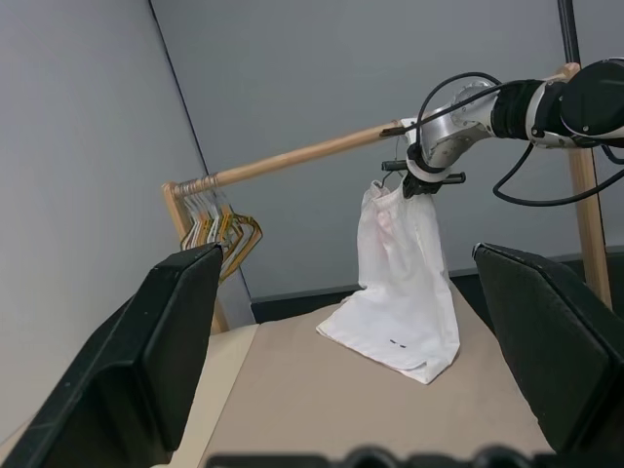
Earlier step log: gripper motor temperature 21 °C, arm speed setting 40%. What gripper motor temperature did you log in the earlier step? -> The gripper motor temperature I logged was 21 °C.
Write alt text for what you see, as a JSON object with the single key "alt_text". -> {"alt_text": "A robot arm beside a white cloth item hanging from a wooden rail, with several hangers bunched at the rail's far end."}
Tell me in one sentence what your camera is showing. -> Another robot arm is at a wooden rail where a white cloth item hangs over a beige surface, with a bunch of hangers at the rail's left end and my dark gripper fingers at the sides of the view.
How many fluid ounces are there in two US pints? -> There are 32 US fluid ounces in two US pints.
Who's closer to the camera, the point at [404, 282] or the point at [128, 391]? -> The point at [128, 391].
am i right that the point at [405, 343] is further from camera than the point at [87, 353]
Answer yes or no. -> Yes.
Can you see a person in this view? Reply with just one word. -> No
